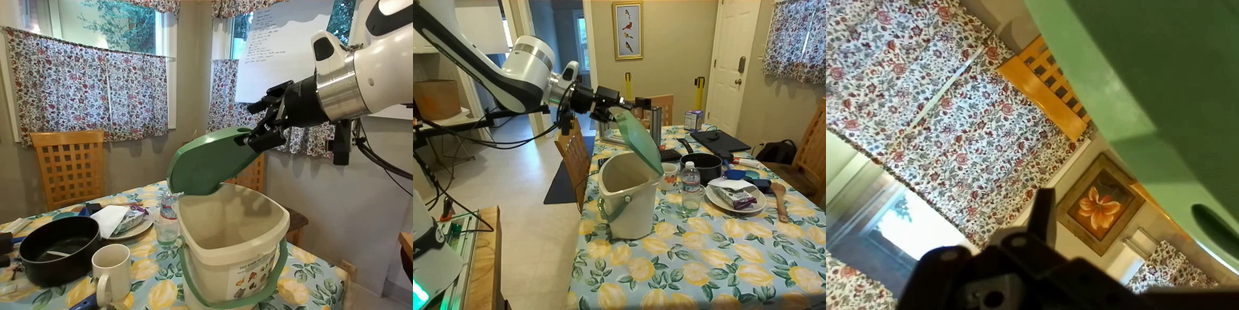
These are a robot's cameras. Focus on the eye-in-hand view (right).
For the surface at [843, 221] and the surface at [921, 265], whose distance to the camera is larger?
The surface at [843, 221]
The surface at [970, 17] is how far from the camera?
Approx. 5.7 ft
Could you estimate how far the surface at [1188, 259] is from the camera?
Approx. 5.9 ft
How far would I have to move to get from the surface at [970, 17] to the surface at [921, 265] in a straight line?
Approx. 5.8 ft
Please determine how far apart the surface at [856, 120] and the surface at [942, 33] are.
Approx. 1.6 ft
